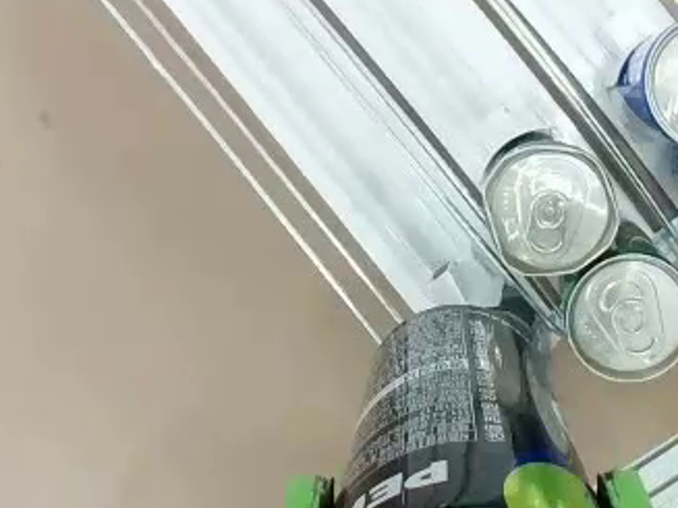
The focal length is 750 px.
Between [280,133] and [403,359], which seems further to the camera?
[280,133]

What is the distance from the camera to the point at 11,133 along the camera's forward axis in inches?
19.27

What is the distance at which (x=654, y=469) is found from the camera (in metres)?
0.58

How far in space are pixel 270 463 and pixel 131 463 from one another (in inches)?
4.31

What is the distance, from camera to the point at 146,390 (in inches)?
19.70

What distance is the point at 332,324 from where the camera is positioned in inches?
18.01

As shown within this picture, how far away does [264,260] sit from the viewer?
1.509 ft

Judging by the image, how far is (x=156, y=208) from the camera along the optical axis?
0.47m

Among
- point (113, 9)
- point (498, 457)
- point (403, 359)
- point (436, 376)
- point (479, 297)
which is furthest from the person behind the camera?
point (113, 9)

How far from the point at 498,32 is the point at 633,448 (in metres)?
0.26

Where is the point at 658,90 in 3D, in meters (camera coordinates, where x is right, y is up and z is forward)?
(0.118, 0.062, 0.258)

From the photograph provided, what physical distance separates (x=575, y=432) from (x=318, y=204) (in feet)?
0.68

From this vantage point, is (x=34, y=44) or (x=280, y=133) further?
(x=34, y=44)

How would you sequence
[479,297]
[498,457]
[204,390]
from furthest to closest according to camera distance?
[204,390], [479,297], [498,457]

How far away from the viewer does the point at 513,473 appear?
0.12m

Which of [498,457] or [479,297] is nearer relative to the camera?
[498,457]

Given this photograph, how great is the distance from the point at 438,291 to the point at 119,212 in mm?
214

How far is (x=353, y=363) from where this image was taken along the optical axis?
0.46 meters

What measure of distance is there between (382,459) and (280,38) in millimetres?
336

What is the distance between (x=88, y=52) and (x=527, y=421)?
41.5 centimetres

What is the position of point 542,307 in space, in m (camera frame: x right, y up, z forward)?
(0.114, -0.030, 0.412)

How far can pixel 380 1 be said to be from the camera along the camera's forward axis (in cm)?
40.6

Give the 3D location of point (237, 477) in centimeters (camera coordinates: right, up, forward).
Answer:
(-7.0, -15.3, 49.7)
